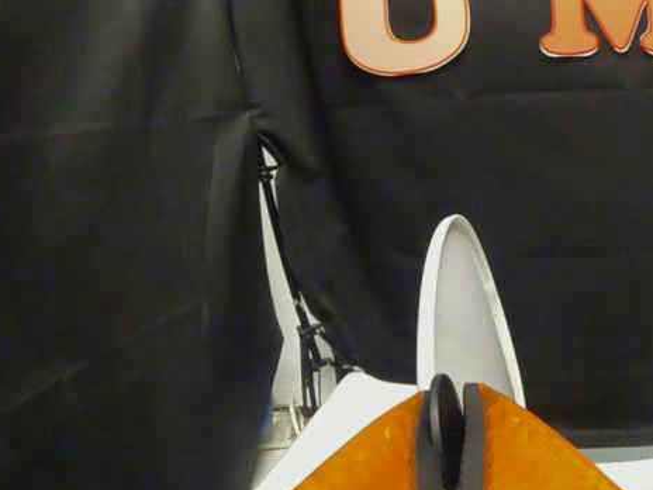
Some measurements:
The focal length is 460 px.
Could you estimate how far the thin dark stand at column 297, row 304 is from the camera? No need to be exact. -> 1.39 m
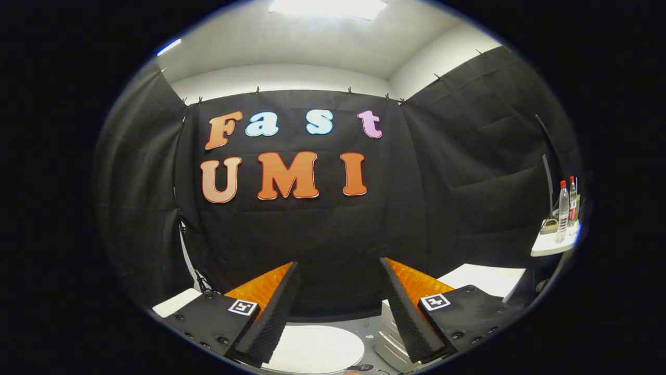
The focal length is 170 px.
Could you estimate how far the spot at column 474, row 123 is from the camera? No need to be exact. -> 0.72 m
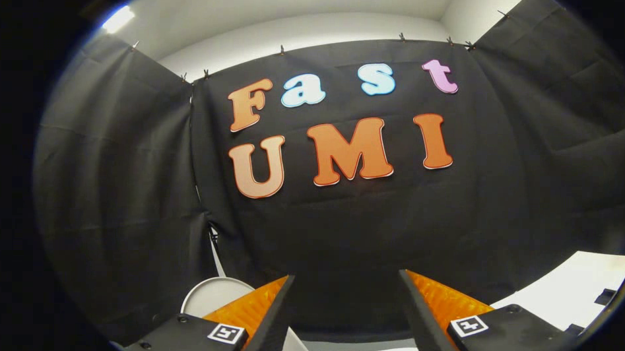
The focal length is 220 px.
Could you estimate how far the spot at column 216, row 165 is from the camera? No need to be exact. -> 1.26 m
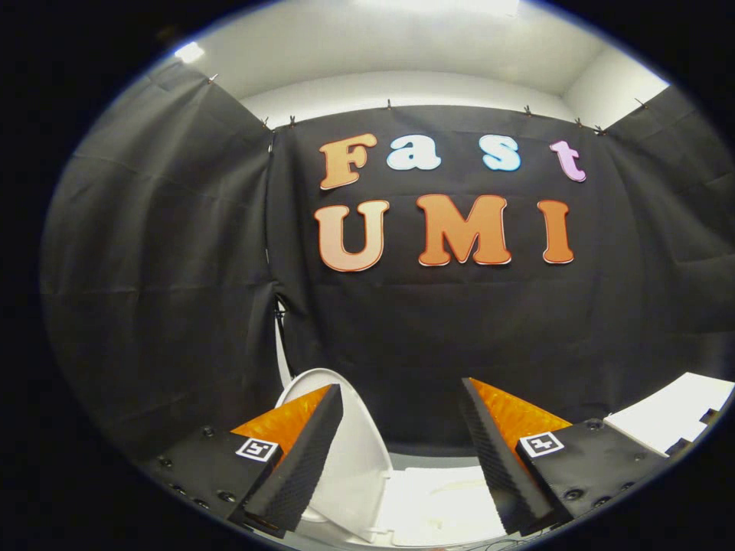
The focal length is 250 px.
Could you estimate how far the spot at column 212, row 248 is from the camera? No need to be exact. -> 0.91 m
